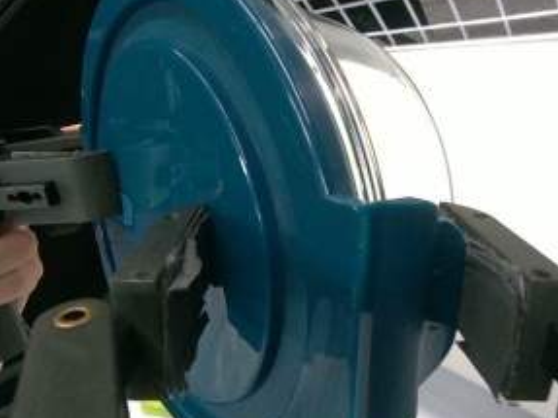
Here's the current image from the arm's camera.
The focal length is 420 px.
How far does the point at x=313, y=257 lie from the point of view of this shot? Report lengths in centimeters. 6.9 centimeters
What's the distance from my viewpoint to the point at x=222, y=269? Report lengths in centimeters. 9.1 centimeters
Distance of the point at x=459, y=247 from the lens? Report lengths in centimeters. 7.8 centimeters
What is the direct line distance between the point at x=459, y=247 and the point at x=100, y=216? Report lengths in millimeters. 116 millimeters
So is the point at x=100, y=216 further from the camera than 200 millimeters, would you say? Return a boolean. false
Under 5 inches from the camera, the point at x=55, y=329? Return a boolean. true
